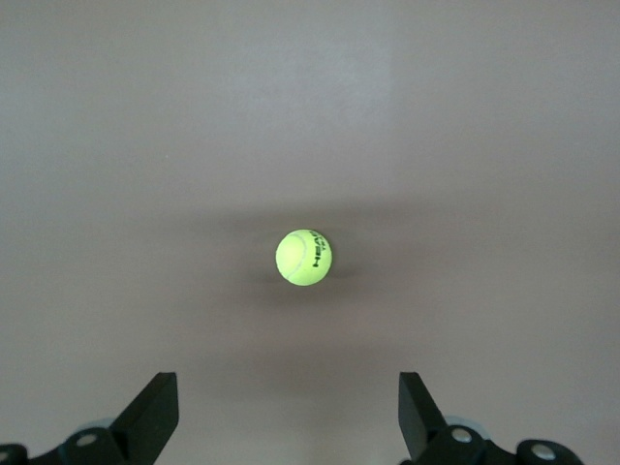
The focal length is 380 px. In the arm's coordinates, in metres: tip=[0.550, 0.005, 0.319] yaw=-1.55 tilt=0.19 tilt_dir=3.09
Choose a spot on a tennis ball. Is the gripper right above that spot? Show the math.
Tennis ball: pixel (304, 252)
Going straight down, the gripper lands at: (307, 216)
Error right in the picture: about -0.004 m
Error up in the picture: about -0.028 m
Picture right, in the arm's axes = (cos(yaw), sin(yaw)) = (cos(-1.55), sin(-1.55)) = (0.021, -1.000)
Picture up, in the arm's axes = (-sin(yaw), cos(yaw)) = (1.000, 0.021)
Move = error right * picture right + error up * picture up = -0.004 * (0.021, -1.000) + (-0.028) * (1.000, 0.021) = (-0.028, 0.003) m
New position = tip + move = (0.550, 0.005) + (-0.028, 0.003) = (0.522, 0.008) m
Length of the move = sqrt((-0.028)^2 + 0.003^2) = 0.028 m
Lined up (within 0.02 m)? 0.028 >= 0.02, so no
